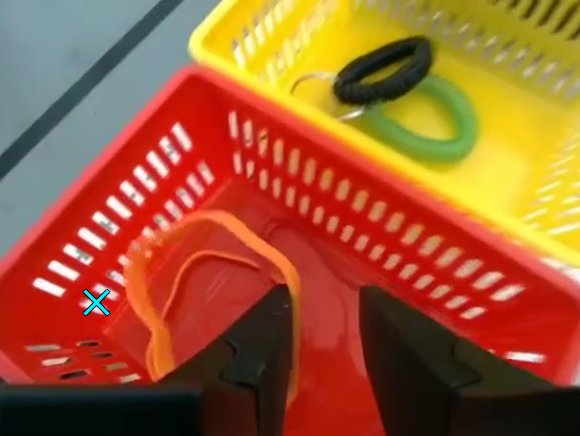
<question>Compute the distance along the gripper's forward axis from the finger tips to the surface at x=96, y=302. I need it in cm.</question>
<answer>Approximately 4.8 centimeters.</answer>
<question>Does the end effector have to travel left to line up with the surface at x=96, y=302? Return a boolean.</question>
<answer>True</answer>
